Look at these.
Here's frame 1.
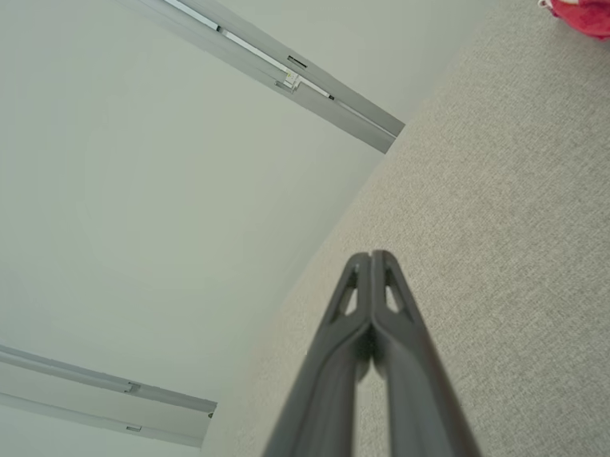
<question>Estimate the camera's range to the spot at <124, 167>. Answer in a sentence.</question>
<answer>The spot at <124, 167> appears at a camera distance of 72.8 cm.</answer>
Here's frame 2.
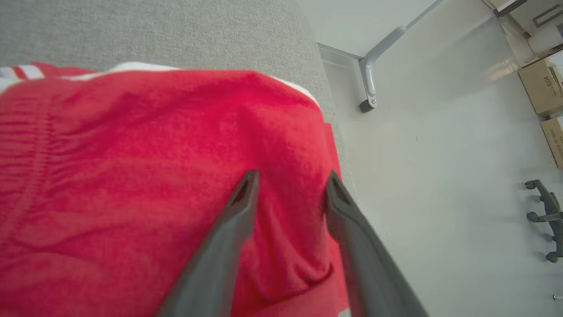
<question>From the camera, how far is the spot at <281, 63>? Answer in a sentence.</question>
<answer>The spot at <281, 63> is at a depth of 22.0 cm.</answer>
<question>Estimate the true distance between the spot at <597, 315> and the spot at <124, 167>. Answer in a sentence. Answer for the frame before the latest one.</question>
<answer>The spot at <597, 315> and the spot at <124, 167> sit about 73.6 cm from each other.</answer>
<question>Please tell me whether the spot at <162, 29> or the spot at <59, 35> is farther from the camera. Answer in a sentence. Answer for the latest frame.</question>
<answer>Ranking the spot at <162, 29> and the spot at <59, 35> by depth, the farther comes out as the spot at <162, 29>.</answer>
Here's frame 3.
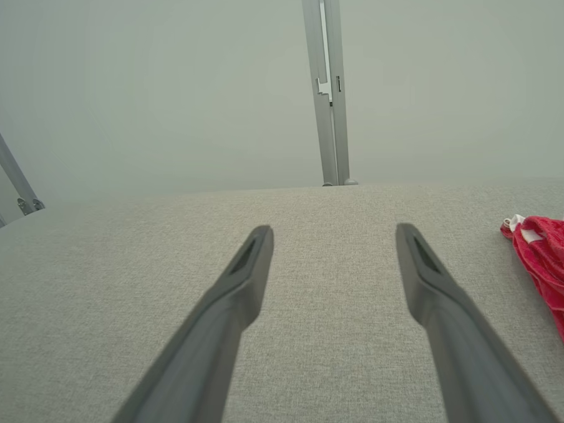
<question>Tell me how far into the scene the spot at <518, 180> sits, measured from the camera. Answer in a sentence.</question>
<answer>The depth of the spot at <518, 180> is 41.9 cm.</answer>
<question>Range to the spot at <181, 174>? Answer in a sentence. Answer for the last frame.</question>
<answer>The distance from the camera to the spot at <181, 174> is 80.8 cm.</answer>
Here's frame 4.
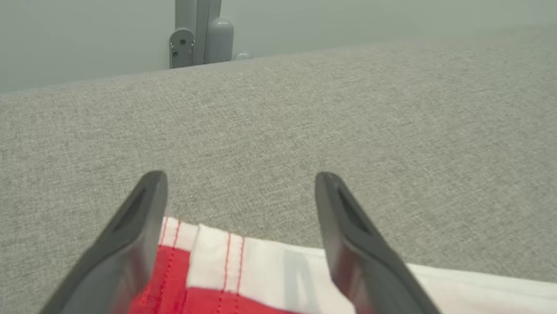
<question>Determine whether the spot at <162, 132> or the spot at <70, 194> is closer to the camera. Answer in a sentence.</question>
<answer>Weighing the spot at <162, 132> against the spot at <70, 194> for camera distance, the nearer is the spot at <70, 194>.</answer>
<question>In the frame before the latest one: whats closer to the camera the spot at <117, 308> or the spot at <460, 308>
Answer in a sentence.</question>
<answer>Of the two, the spot at <117, 308> and the spot at <460, 308>, the one nearest the camera is the spot at <460, 308>.</answer>
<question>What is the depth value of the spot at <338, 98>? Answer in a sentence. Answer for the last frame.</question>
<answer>The photo places the spot at <338, 98> at a depth of 21.6 cm.</answer>
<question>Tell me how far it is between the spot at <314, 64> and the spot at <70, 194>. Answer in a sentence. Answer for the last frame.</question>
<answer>The Euclidean distance from the spot at <314, 64> to the spot at <70, 194> measures 16.2 cm.</answer>
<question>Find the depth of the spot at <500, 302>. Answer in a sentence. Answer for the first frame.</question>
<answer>The range from the camera to the spot at <500, 302> is 20.7 cm.</answer>
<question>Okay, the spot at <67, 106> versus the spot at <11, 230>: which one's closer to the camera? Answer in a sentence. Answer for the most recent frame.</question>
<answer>Of the two, the spot at <67, 106> and the spot at <11, 230>, the one nearest the camera is the spot at <11, 230>.</answer>
